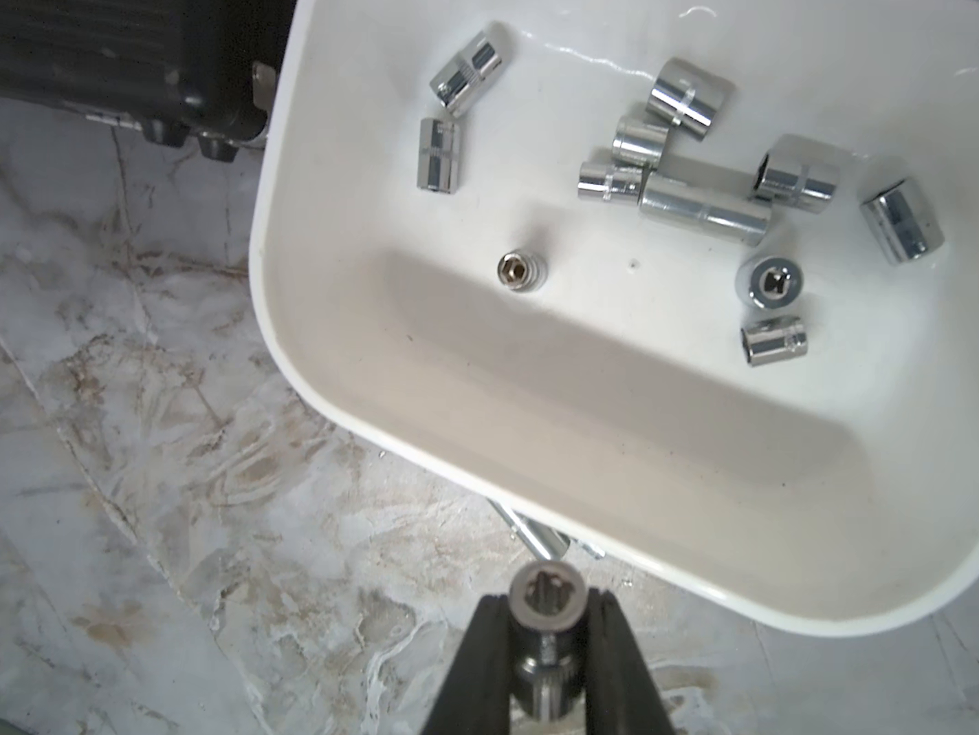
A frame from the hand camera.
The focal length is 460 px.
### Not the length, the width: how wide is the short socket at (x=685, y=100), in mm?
26 mm

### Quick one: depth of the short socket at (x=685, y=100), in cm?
17.1 cm

